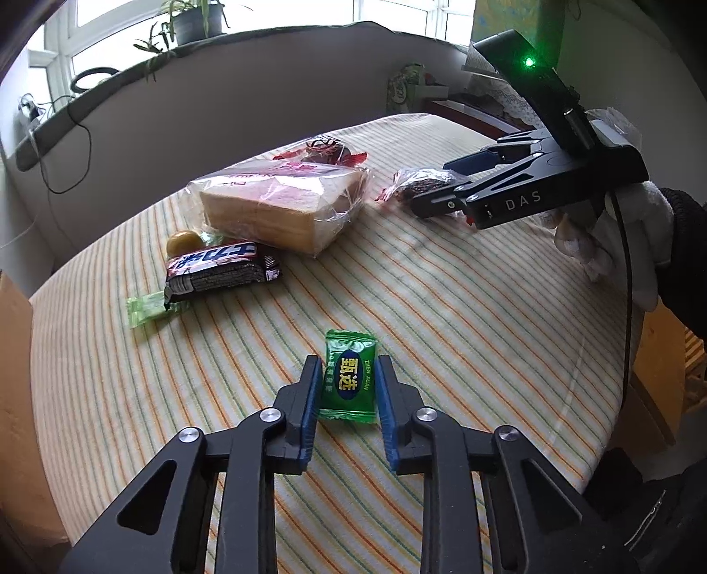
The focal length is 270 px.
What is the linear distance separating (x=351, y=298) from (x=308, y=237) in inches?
1.67

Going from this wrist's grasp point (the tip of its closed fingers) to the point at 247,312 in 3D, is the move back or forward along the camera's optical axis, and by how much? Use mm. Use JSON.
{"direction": "forward", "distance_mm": 19}

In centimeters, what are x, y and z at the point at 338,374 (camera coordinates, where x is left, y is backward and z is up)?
(0.4, -11.6, -3.6)

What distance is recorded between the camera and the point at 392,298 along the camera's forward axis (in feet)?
0.509

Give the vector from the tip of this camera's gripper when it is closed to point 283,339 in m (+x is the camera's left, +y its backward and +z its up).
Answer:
(0.034, -0.009, 0.011)

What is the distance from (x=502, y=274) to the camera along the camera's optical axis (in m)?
0.166

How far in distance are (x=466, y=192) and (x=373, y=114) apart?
81.2cm

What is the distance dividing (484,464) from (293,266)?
149 mm

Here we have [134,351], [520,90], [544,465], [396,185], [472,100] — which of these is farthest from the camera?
[472,100]

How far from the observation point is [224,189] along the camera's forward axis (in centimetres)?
15.4

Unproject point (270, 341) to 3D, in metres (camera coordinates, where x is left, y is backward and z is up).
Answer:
(0.041, -0.138, -0.025)

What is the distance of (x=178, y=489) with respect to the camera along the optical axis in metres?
0.042

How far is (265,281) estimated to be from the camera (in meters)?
0.158

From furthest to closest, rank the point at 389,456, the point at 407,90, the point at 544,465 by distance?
1. the point at 407,90
2. the point at 389,456
3. the point at 544,465

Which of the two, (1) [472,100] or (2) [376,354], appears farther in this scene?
(1) [472,100]

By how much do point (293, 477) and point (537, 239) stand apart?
0.808 feet

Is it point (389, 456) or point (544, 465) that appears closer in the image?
point (544, 465)

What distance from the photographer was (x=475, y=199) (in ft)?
0.434

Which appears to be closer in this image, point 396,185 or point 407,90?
point 396,185

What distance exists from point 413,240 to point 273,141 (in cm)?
62.5

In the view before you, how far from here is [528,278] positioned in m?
0.165

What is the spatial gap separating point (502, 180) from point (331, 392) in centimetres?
14.5

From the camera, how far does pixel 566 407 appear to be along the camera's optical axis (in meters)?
0.108

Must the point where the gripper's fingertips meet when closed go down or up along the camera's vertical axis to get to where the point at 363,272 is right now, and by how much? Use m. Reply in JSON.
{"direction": "up", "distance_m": 0.048}

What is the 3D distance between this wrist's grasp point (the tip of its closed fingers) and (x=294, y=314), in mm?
42

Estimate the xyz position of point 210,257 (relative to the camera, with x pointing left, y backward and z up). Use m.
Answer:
(0.082, -0.148, 0.022)

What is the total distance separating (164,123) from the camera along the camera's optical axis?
40.7cm
